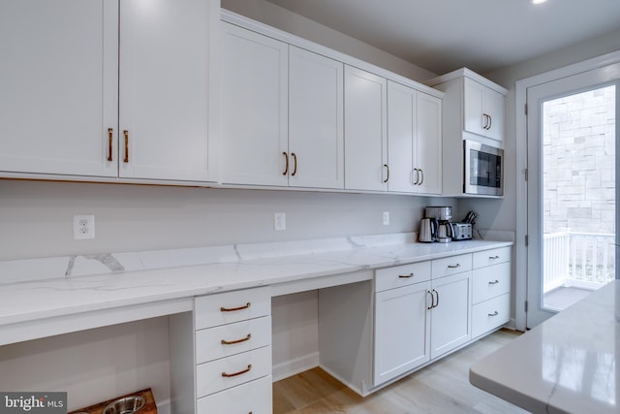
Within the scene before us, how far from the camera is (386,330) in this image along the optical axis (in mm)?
2025

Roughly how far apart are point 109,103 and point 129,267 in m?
0.82

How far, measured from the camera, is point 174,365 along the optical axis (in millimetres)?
1710

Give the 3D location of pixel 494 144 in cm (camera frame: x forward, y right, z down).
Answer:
(316, 180, -60)

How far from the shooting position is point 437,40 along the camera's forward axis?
8.89 ft

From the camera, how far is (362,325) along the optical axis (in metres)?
2.04

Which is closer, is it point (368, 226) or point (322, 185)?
point (322, 185)

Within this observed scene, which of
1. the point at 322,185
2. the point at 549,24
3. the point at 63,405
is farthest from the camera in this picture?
the point at 549,24

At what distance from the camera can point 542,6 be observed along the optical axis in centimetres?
225

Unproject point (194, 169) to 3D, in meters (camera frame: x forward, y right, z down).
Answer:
(1.58, -0.56, -0.18)

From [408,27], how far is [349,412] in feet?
8.93

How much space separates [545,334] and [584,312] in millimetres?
287

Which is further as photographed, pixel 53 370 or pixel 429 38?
pixel 429 38

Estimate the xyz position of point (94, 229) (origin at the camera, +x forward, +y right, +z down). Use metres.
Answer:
(1.63, -1.08, 0.11)

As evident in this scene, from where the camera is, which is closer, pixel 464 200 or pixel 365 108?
pixel 365 108

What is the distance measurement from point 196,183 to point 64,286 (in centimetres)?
70

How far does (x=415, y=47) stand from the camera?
9.32ft

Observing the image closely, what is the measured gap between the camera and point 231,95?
174 centimetres

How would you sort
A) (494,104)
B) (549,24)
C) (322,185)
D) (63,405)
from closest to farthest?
1. (63,405)
2. (322,185)
3. (549,24)
4. (494,104)

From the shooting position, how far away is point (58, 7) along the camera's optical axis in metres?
1.28

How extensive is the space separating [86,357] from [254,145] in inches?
53.9

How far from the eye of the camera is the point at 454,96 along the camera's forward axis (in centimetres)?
284

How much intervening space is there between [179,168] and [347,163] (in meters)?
1.11
